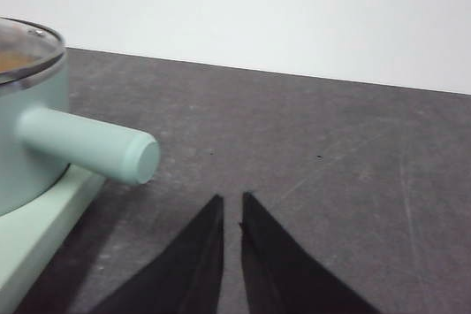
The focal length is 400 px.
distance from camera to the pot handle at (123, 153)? Roughly 8.5 inches from the viewpoint.
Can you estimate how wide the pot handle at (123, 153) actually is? About 1.1 inches.
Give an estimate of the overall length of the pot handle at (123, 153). 3.4 inches, roughly.
